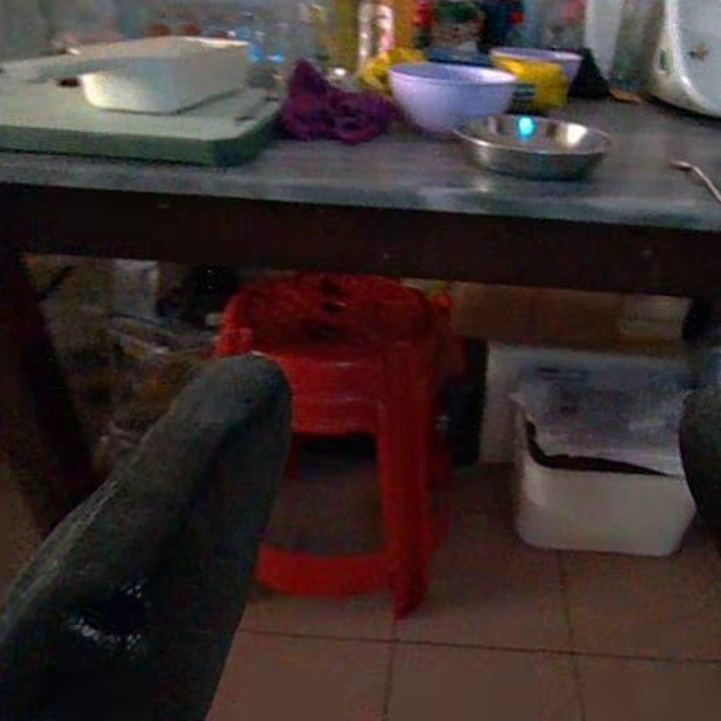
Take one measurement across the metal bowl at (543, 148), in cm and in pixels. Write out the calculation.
Actual span ≈ 13.1 cm
Edge pixels: (459, 137), (602, 157)
Span in the image = √((602 - 459)² + (157 - 137)²) = 144 px
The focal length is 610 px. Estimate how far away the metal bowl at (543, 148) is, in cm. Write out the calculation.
Depth = focal length × actual span / span in the image = 610 × 13.1 / 144 = 55.5 cm
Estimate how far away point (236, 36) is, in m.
0.99
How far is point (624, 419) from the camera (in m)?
1.00
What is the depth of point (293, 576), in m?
0.90
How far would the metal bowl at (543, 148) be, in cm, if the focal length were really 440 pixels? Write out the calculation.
Depth = focal length × actual span / span in the image = 440 × 13.1 / 144 = 40.0 cm
